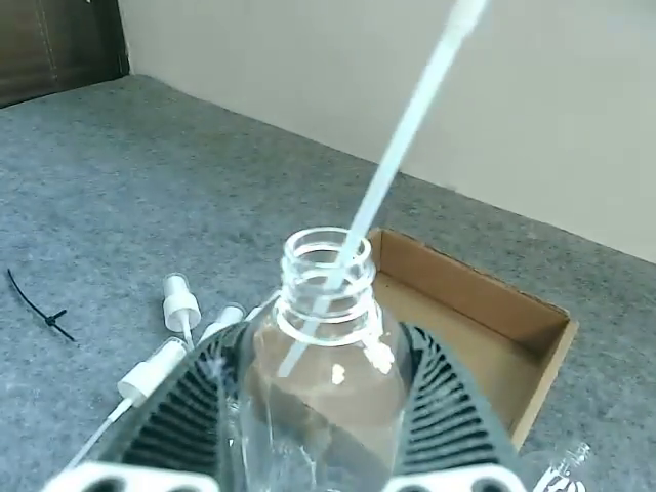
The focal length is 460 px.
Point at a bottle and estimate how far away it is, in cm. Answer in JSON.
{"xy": [322, 417], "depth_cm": 9.9}
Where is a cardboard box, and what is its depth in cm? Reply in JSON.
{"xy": [508, 335], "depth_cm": 32.5}
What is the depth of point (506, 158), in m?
0.446
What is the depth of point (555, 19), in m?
0.371
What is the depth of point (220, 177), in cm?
47.9
